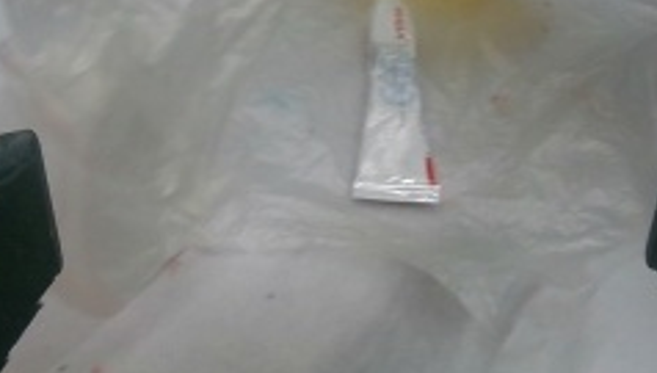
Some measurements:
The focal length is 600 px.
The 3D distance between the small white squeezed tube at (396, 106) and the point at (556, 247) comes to 3 in.
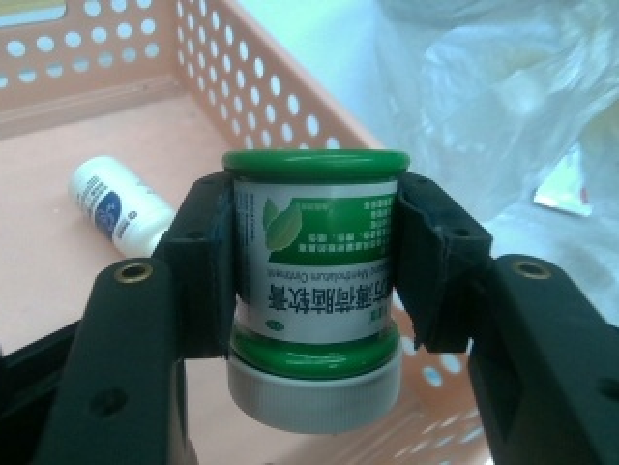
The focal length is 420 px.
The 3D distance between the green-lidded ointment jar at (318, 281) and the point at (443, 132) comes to 10 in.
